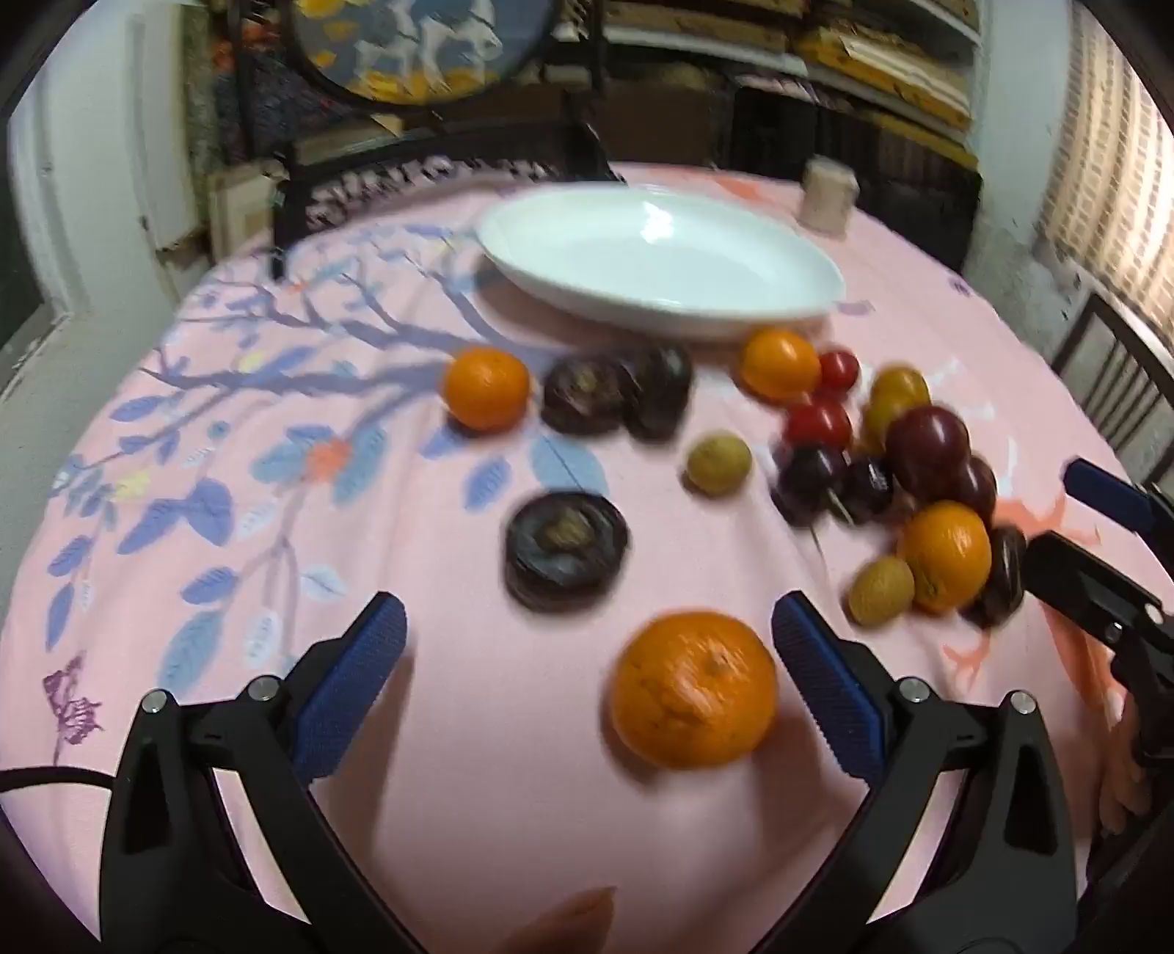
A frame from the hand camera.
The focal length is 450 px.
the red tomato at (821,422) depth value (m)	0.170
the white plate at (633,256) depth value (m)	0.312
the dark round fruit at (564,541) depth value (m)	0.136
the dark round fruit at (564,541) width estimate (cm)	3.7
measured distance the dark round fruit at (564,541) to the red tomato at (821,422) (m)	0.118
